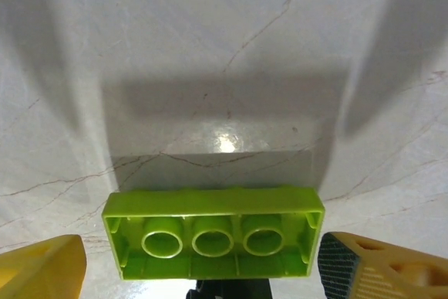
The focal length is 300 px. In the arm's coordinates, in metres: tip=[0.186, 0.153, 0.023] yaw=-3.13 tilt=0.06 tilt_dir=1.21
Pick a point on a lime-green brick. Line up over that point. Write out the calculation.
Lime-green brick: pixel (213, 231)
Where the gripper would land: (202, 243)
Offset right in the image ~ 0.003 m
Offset up in the image ~ 0.001 m
Image right, in the arm's axes = (cos(yaw), sin(yaw)) = (cos(-3.13), sin(-3.13)) = (-1.000, -0.012)
Image up, in the arm's axes = (-sin(yaw), cos(yaw)) = (0.012, -1.000)
Move = offset right * image right + offset up * image up = 0.003 * (-1.000, -0.012) + 0.001 * (0.012, -1.000) = (-0.003, -0.001) m
Goal = tip + move = (0.186, 0.153) + (-0.003, -0.001) = (0.183, 0.152) m
Length of the move = sqrt((-0.003)**2 + (-0.001)**2) = 0.003 m
Lined up before moving (within 0.02 m)? 0.003 < 0.02, so yes
